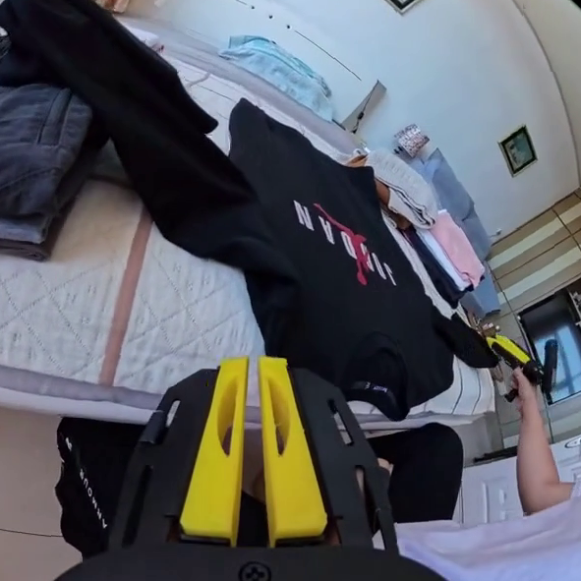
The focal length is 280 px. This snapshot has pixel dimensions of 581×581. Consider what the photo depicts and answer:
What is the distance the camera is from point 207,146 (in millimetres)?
251

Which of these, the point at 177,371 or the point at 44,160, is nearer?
the point at 44,160

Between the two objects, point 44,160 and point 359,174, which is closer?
point 44,160

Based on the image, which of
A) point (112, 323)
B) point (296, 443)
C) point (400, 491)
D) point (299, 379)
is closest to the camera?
point (296, 443)

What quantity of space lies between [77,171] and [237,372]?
0.178m

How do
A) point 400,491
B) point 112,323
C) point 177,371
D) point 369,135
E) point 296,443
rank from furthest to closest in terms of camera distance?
1. point 369,135
2. point 400,491
3. point 177,371
4. point 112,323
5. point 296,443

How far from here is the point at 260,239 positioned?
0.881ft

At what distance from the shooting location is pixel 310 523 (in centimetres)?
5.1

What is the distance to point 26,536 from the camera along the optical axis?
0.779 ft

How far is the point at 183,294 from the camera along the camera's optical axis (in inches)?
8.61

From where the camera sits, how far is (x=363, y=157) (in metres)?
0.991

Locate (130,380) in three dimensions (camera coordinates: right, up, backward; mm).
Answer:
(-129, -68, -189)

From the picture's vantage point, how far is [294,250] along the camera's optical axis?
352mm

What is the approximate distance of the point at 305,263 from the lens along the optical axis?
352 mm

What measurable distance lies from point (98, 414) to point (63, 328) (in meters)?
0.108

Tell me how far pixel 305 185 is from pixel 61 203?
441mm

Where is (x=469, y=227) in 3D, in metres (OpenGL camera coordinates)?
(2.098, 0.840, -2.969)

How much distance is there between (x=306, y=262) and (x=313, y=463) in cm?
29.7

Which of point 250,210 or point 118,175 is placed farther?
point 250,210

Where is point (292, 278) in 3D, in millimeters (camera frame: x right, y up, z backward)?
(2, 10, -244)

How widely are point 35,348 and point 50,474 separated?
0.560 meters

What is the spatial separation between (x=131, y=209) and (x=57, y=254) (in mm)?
79

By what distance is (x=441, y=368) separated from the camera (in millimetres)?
529
